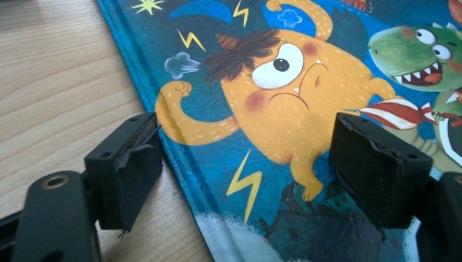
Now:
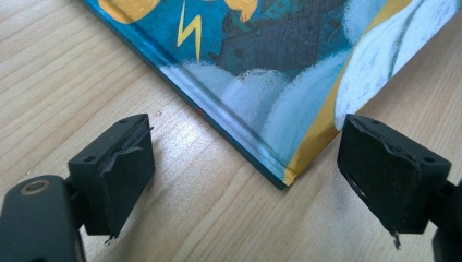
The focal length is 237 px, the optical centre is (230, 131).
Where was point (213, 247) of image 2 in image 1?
out of view
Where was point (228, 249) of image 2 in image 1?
out of view
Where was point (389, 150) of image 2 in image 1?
on the gripper
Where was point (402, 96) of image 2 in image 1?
out of view
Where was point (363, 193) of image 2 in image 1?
on the gripper
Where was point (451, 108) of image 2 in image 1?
out of view
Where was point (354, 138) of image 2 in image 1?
on the gripper
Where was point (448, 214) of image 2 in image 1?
on the gripper
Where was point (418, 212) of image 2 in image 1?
on the gripper
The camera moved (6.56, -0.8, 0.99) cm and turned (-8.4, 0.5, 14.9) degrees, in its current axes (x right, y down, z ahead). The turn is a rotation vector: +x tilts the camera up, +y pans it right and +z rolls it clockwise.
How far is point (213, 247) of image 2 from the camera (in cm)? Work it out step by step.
In image 1: out of view, so can't triangulate
Estimated depth ≈ 9.1 cm
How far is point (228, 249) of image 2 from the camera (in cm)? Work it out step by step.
In image 1: out of view, so can't triangulate
Estimated depth ≈ 9.1 cm
